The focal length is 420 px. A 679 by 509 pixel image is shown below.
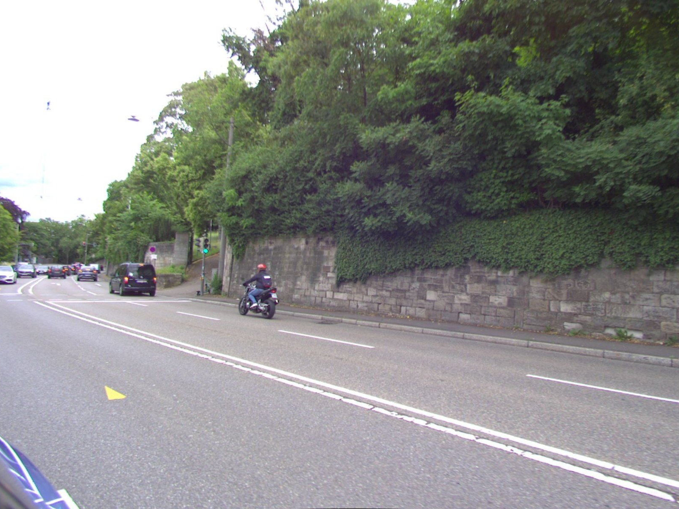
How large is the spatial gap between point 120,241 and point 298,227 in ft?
109

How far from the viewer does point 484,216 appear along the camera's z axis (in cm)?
1148

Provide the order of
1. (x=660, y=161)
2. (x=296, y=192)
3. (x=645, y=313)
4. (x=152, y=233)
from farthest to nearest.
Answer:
1. (x=152, y=233)
2. (x=296, y=192)
3. (x=645, y=313)
4. (x=660, y=161)

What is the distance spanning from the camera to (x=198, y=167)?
32.8m

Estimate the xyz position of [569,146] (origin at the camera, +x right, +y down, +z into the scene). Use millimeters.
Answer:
(5102, -2331, 9191)

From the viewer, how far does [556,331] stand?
9.66 metres

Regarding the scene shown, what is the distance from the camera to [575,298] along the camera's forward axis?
32.4ft

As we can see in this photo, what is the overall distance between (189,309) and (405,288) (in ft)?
24.3

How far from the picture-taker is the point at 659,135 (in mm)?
8118

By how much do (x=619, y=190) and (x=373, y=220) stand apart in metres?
6.68

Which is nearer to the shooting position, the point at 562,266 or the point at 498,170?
the point at 562,266

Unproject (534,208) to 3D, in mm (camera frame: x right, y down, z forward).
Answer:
(4992, -1144, 10606)

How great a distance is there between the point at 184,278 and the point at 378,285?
2114cm

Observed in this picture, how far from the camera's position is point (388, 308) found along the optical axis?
45.5ft

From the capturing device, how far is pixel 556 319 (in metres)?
10.1

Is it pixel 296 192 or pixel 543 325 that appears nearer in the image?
pixel 543 325

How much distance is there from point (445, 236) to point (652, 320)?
5354 millimetres

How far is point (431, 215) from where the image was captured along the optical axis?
478 inches

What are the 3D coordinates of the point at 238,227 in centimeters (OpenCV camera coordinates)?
(-499, -130, 2117)

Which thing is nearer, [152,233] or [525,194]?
[525,194]

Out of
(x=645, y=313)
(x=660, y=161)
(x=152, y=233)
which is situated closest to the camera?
(x=660, y=161)

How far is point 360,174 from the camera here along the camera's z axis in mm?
15023

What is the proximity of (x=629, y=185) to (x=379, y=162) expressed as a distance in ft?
21.8
